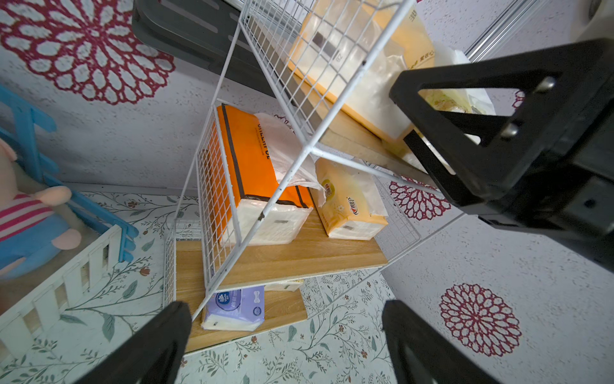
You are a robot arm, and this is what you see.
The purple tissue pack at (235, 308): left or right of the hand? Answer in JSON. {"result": "left"}
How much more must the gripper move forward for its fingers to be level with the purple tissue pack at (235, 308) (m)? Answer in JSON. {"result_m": 0.179}
